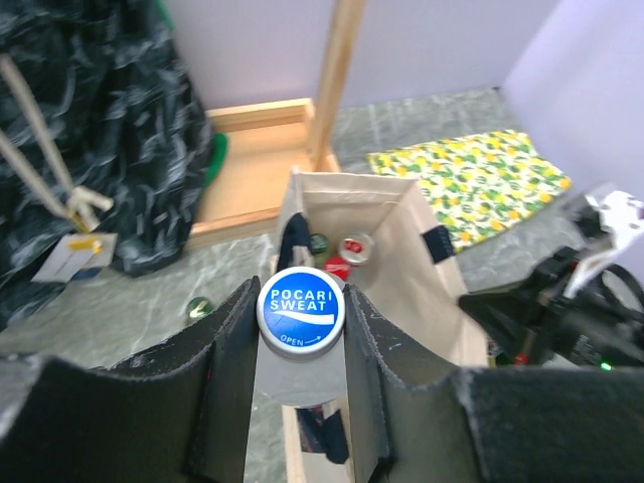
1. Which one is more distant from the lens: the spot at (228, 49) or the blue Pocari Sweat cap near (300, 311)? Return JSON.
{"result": "spot at (228, 49)"}
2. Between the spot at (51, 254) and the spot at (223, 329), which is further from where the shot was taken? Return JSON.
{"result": "spot at (51, 254)"}
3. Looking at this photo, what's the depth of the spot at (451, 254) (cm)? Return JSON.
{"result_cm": 41.1}
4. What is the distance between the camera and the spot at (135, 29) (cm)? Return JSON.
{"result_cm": 47.1}
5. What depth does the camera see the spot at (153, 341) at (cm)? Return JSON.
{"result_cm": 56.2}
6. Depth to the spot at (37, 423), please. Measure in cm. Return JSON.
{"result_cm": 3.6}
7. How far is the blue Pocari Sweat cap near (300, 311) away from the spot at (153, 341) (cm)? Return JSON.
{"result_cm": 50.8}
